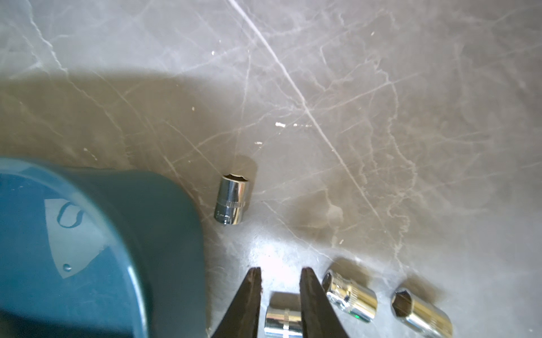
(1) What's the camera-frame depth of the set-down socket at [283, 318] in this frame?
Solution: 12.5 cm.
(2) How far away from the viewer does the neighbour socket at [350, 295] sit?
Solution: 11.1 cm.
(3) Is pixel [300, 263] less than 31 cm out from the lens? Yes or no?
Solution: Yes.
